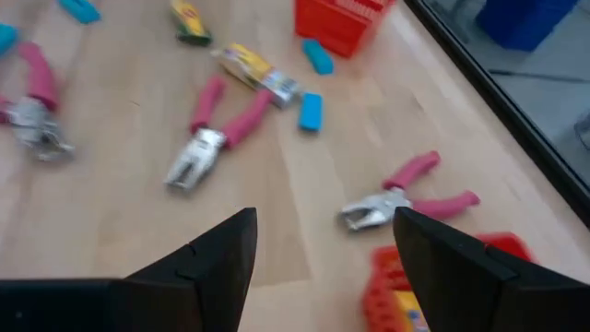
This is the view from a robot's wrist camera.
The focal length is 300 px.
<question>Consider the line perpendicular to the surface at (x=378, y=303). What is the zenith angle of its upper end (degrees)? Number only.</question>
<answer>83</answer>
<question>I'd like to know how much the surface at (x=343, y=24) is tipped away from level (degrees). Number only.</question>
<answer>77</answer>
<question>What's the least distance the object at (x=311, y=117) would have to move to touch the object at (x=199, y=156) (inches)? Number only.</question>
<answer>1.2</answer>
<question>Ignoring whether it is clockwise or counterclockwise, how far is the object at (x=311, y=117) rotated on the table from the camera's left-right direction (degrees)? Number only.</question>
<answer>87</answer>
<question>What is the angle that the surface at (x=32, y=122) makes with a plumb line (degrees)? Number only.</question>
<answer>84</answer>
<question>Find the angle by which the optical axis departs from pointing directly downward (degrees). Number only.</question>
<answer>40</answer>
